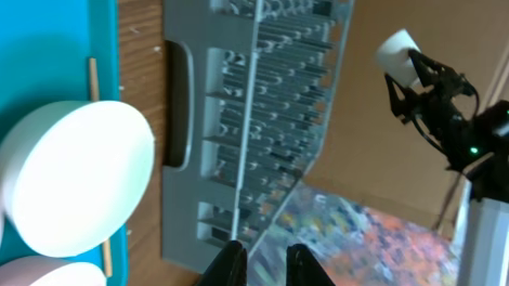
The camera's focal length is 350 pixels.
Which way should the tray near (20, 7) be pushed to move it toward the nearest side edge of the photo, right or left? Answer: Left.
Cutting the print down the middle and keeping only the right piece, would you still have most of the tray near (20, 7)? Answer: No.
